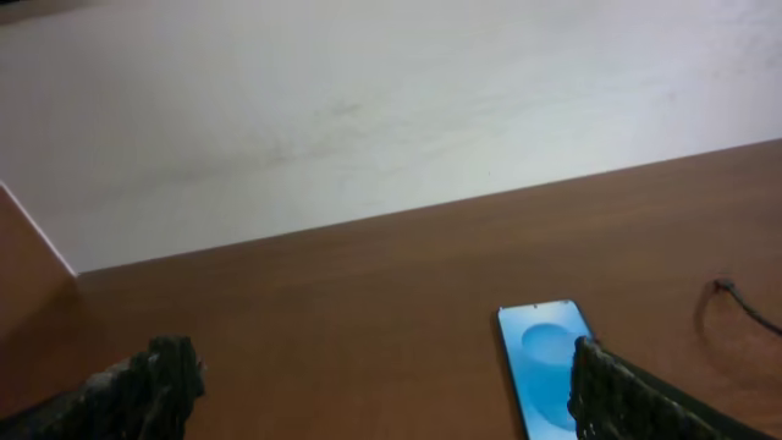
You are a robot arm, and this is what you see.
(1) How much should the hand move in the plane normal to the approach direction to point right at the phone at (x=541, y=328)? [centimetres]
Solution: 13.6 cm right / 17.3 cm down
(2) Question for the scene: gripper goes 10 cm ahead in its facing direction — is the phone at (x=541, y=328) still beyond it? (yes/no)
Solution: yes
